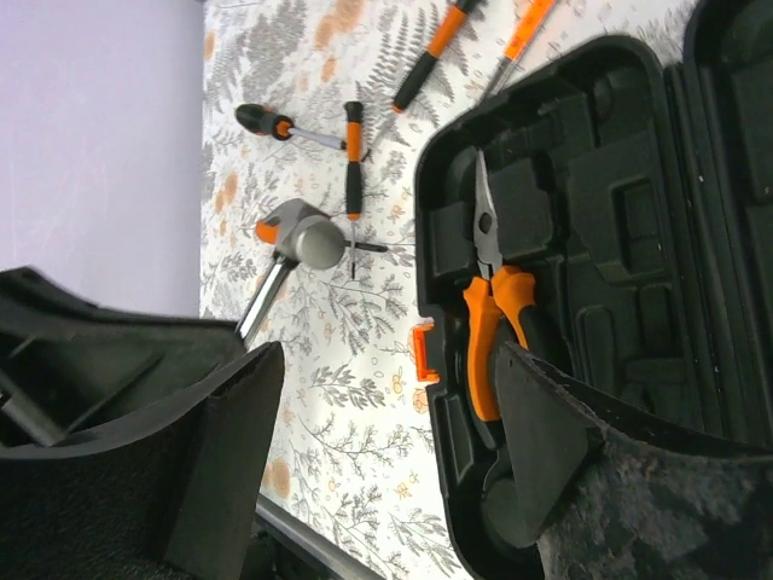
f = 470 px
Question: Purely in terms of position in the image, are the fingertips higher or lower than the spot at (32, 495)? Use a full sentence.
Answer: In the image, the fingertips appear higher than the spot at (32, 495).

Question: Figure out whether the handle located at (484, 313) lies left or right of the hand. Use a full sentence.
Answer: With the gripper as reference, the handle located at (484, 313) sits to the right.

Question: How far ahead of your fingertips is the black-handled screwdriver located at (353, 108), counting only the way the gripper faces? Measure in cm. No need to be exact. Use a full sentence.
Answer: Measured along the approach axis, the fingertips are short of the black-handled screwdriver located at (353, 108) by 27 centimetres.

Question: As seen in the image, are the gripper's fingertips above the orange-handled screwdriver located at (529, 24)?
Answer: No.

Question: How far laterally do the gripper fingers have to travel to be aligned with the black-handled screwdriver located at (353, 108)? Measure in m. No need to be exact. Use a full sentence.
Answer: The arm's lateral step to align the jaws with the black-handled screwdriver located at (353, 108) is 0.03 metres left.

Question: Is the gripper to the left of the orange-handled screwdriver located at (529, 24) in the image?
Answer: Yes

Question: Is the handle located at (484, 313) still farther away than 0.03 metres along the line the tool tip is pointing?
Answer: Yes

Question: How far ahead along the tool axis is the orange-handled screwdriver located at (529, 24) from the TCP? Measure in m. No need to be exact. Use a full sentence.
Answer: The gripper's remaining advance to be level with the orange-handled screwdriver located at (529, 24) is 0.20 metres.

